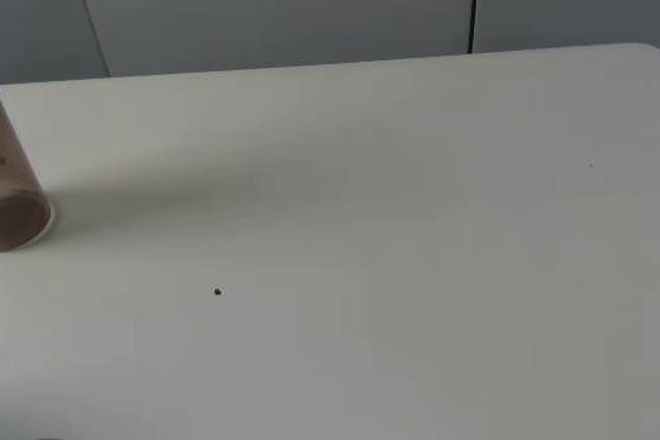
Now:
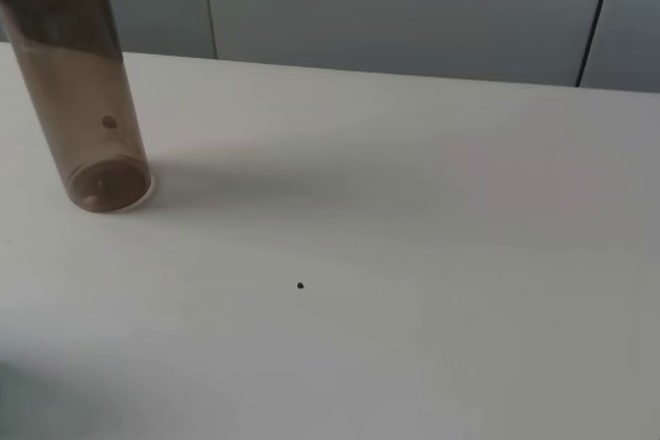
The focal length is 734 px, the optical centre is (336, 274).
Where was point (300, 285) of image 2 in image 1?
[217, 291]
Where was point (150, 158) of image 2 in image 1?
[46, 188]
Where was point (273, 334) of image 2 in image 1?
[197, 345]
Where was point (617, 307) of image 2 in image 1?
[526, 264]
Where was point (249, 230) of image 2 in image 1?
[160, 245]
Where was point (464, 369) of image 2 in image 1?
[389, 348]
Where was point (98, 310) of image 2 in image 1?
[14, 351]
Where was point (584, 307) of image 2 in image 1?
[496, 269]
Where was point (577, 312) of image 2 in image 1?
[489, 275]
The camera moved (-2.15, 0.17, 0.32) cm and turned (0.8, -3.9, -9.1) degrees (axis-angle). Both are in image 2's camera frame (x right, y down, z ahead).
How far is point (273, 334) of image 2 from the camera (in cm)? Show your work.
Same point in image 1: (197, 345)
Lens distortion: small
Corrected for the turn = (197, 345) rotated by (-0.8, 3.9, 9.1) degrees = (238, 336)
Parallax in x = 238 - 273 = -35 px
Pixels from centre = 238 - 336 = -98 px
Depth = (focal length · move right - pixels from centre · move ahead) / parallax = (734 · (-2.15) - (-98) · 0.32) / (-35) = (-1578.1 - (-31.36)) / (-35) = -1546.74 / (-35) = 44.2 cm
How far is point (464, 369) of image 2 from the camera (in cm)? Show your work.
Same point in image 1: (389, 348)
Lens distortion: small
Corrected for the turn = (389, 348) rotated by (-0.8, 3.9, 9.1) degrees = (426, 370)
Parallax in x = 426 - 464 = -38 px
Pixels from centre = 426 - 336 = 90 px
Depth = (focal length · move right - pixels from centre · move ahead) / parallax = (734 · (-2.15) - 90 · 0.32) / (-38) = (-1578.1 - 28.8) / (-38) = -1606.9 / (-38) = 42.3 cm
